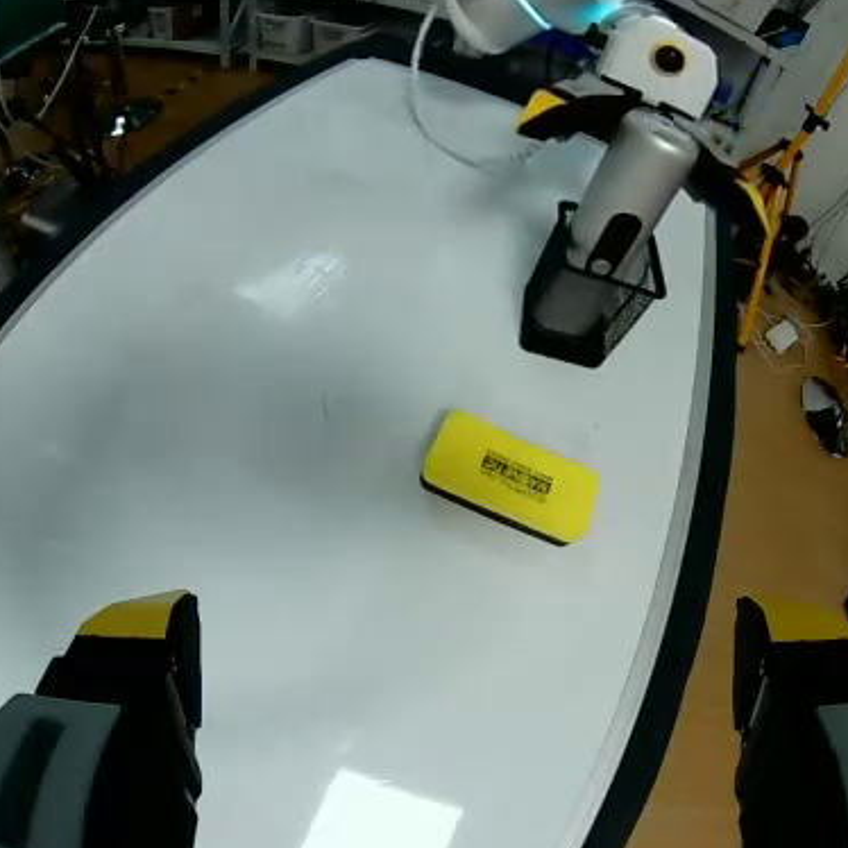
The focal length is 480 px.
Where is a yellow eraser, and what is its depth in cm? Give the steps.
Location: (513, 481)
Edge pixels: (434, 444), (593, 516)
Size in pixels = sqrt((593 - 434)^2 + (516 - 444)^2) = 175 px
Real size: about 11.0 cm
Distance = focal length * real size / size in pixels = 480 * 11.0 / 175 = 30.2 cm
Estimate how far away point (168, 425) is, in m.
0.28
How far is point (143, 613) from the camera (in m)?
0.07
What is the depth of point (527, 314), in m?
0.38
